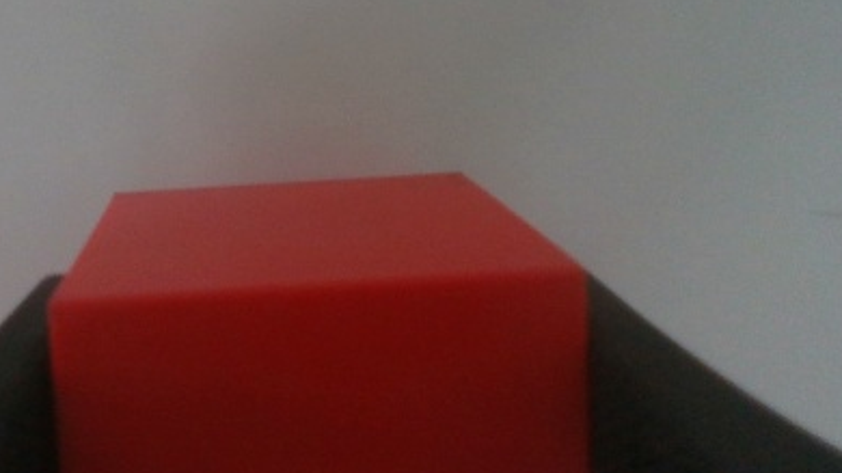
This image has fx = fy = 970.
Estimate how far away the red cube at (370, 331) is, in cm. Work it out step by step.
Real size ≈ 5.4 cm
Opposite edges: (50, 331), (586, 331)
Size in the image = 586 − 50 = 536 px
Depth = focal length × real size / size in the image = 970 × 5.4 / 536 = 9.8 cm
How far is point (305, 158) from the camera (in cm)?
16.8
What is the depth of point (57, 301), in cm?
10.2
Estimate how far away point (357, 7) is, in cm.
16.7
